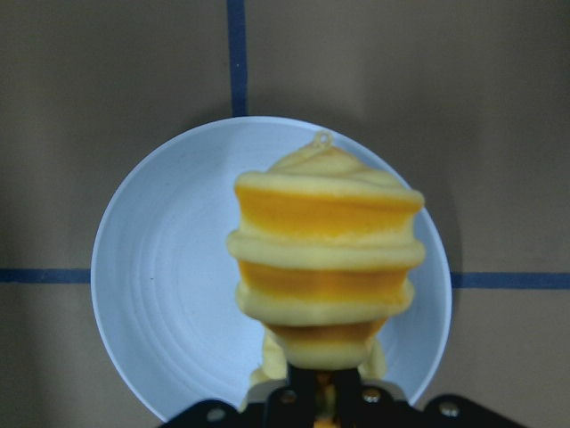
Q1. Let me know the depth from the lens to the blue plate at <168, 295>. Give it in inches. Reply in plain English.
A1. The blue plate at <168, 295> sits 10.2 in from the camera.

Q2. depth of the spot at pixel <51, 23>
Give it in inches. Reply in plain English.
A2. The camera sees the spot at pixel <51, 23> at a depth of 9.5 in.

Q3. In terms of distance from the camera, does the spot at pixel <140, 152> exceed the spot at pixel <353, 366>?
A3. yes

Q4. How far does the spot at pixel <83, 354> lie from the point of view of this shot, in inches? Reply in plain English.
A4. The camera sees the spot at pixel <83, 354> at a depth of 11.0 in.

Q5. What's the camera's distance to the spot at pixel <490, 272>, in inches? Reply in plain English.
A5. The camera is separated from the spot at pixel <490, 272> by 9.4 in.

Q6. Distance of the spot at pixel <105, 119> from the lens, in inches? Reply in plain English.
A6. In camera coordinates, the spot at pixel <105, 119> has a depth of 9.8 in.

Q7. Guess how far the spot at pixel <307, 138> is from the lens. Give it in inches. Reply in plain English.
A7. The camera's distance to the spot at pixel <307, 138> comes out to 8.4 in.

